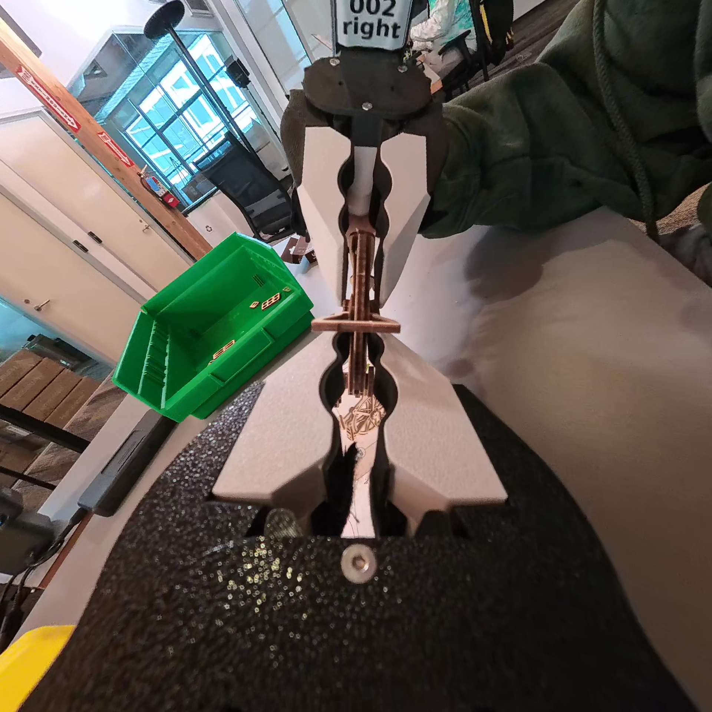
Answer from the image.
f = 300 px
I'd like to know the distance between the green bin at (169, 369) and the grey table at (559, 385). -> about 43.3 cm
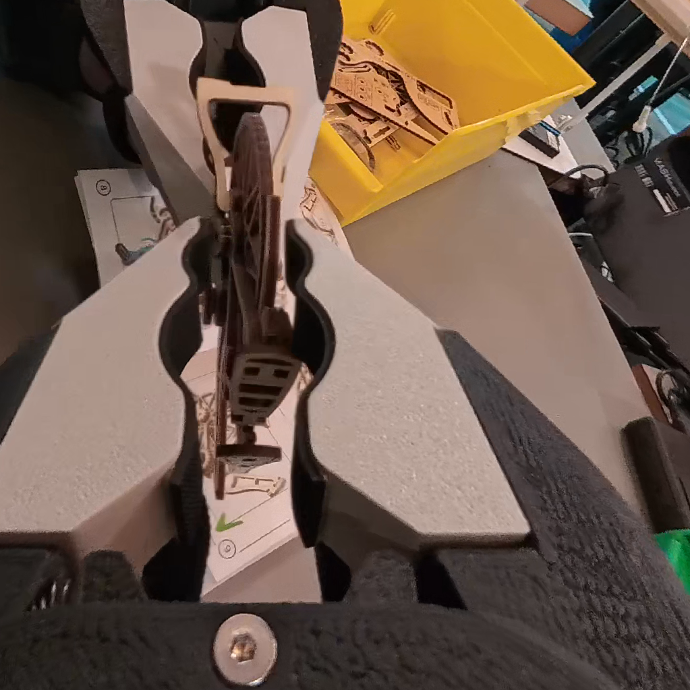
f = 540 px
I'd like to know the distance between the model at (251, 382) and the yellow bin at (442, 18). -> about 50.4 cm
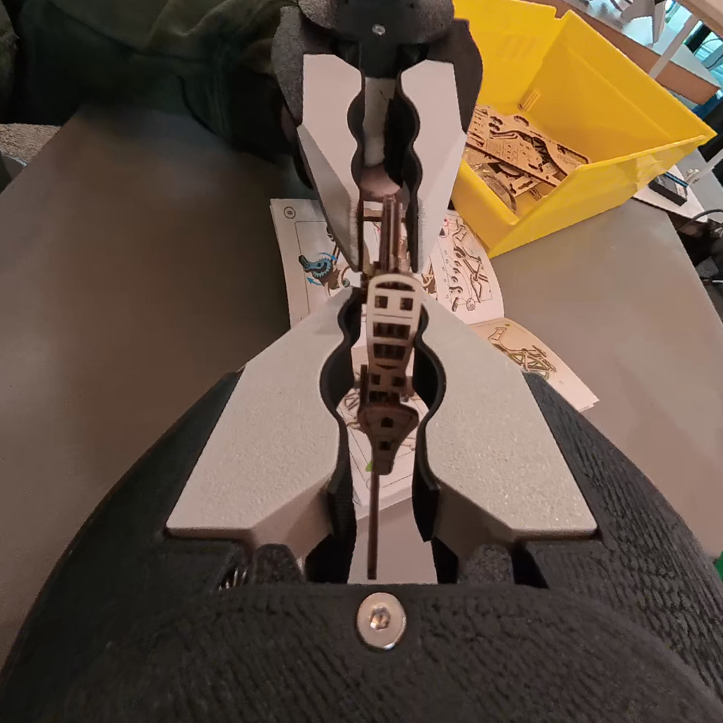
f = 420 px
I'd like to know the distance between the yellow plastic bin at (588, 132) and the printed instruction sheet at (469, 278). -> about 31.9 cm
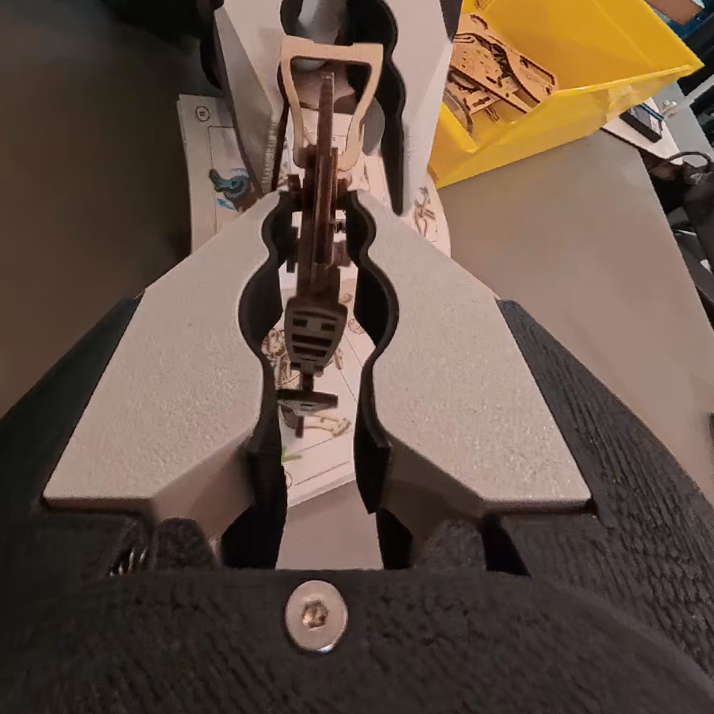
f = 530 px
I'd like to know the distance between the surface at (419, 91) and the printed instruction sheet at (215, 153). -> about 9.3 cm
